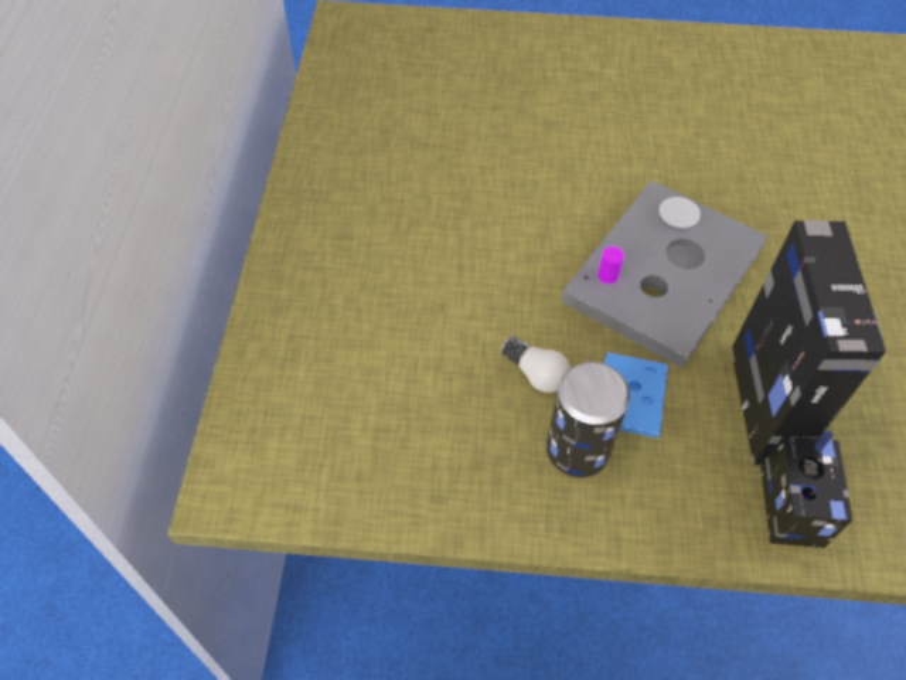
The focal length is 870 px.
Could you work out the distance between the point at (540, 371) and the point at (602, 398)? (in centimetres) 12
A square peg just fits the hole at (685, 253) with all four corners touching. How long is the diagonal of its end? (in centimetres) 5
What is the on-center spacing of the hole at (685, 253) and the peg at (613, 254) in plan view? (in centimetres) 10
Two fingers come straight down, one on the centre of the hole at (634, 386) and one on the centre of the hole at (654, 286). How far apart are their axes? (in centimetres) 13
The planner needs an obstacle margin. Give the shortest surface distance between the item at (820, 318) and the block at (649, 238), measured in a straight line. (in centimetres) 3
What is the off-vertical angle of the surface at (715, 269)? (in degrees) 90
